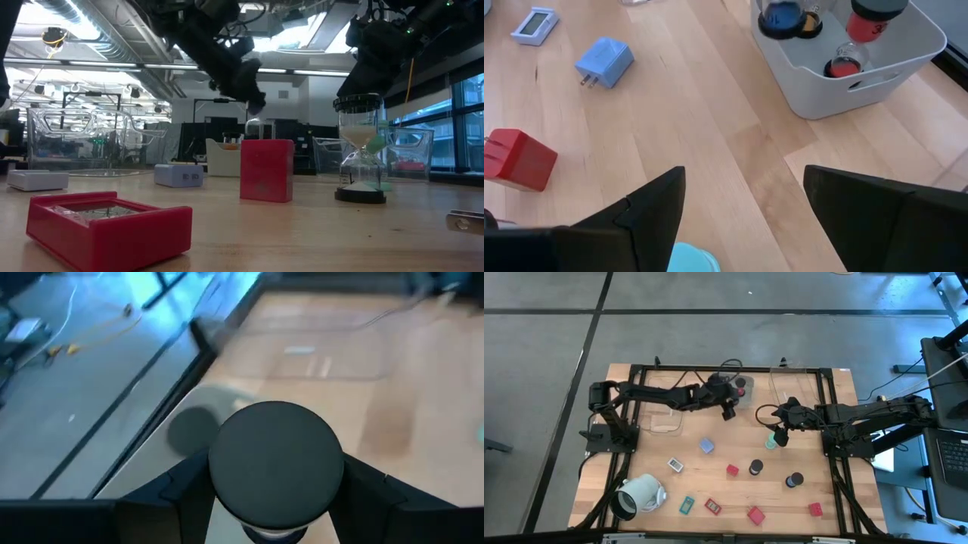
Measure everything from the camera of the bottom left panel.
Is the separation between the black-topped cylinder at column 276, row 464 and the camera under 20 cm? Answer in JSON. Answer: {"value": true}
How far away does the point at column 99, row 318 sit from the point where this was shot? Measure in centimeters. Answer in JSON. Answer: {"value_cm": 264.2}
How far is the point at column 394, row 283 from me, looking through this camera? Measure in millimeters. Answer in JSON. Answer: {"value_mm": 399}
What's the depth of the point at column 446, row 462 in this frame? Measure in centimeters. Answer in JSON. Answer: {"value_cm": 23.7}
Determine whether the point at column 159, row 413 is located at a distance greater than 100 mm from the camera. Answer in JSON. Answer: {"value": true}
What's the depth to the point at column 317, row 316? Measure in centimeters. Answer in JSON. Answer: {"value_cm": 42.0}
